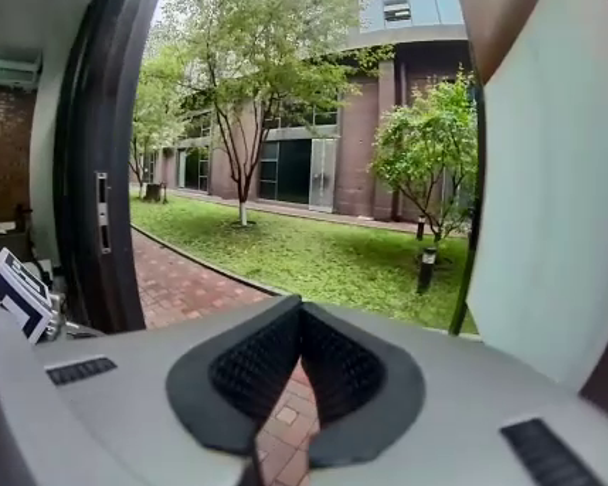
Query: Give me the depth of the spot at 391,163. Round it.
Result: Around 2.7 m
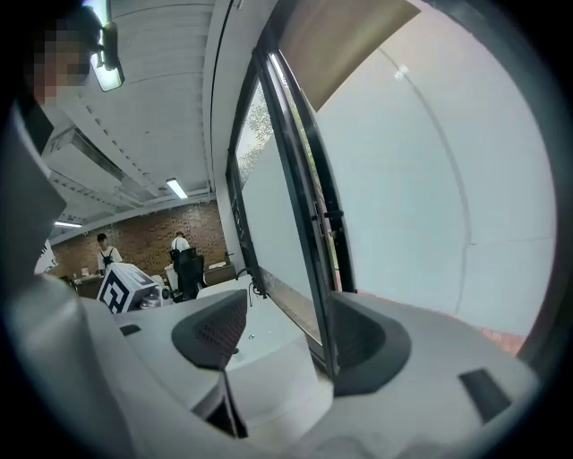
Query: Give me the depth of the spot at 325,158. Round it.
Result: Around 0.5 m
